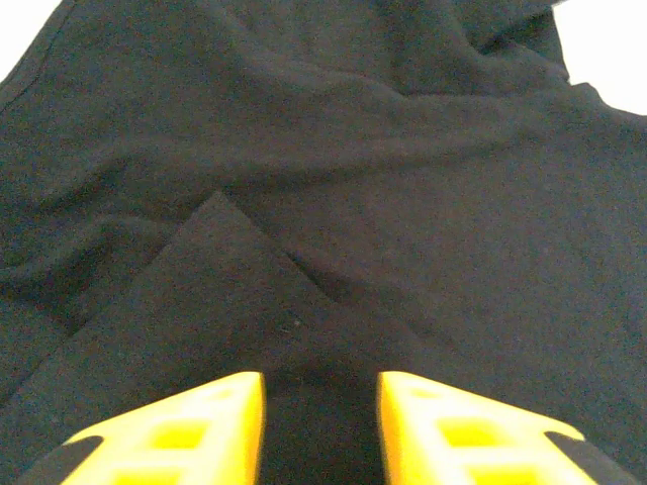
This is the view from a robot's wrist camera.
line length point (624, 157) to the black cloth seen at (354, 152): 13.8 centimetres
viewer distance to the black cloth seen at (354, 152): 17.4 centimetres
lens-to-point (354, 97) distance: 17.9 centimetres
